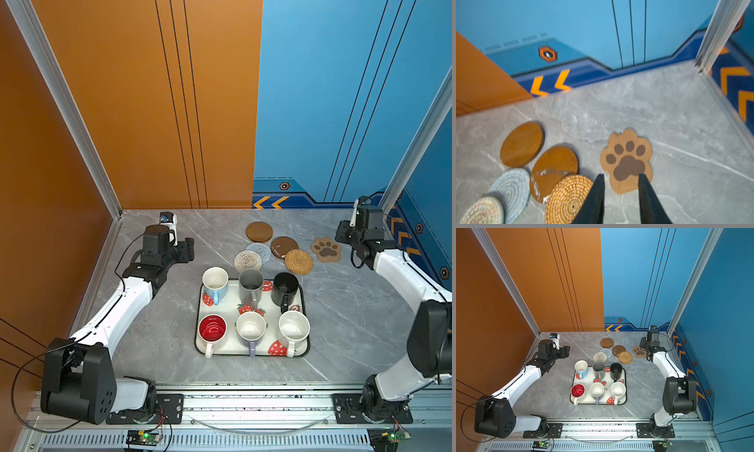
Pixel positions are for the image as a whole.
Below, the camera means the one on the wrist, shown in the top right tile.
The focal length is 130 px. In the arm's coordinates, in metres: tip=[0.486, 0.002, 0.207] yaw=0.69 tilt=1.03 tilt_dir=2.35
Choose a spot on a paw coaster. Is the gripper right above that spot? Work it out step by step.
Paw coaster: at (627, 161)
Going straight down, the gripper lands at: (635, 187)
Offset right in the image ≈ -0.013 m
Offset up in the image ≈ 0.047 m
Image right, in the arm's axes = (cos(yaw), sin(yaw)) = (cos(0.69), sin(0.69)) = (0.771, 0.637)
Image up, in the arm's axes = (-sin(yaw), cos(yaw)) = (-0.637, 0.771)
Move = offset right × image right + offset up × image up = -0.013 × (0.771, 0.637) + 0.047 × (-0.637, 0.771) = (-0.040, 0.028) m
Goal = tip + move = (0.486, 0.002) + (-0.040, 0.028) = (0.446, 0.030) m
Length of the move = √((-0.040)² + 0.028²) = 0.049 m
Lined up (within 0.02 m)? 0.049 ≥ 0.02, so no
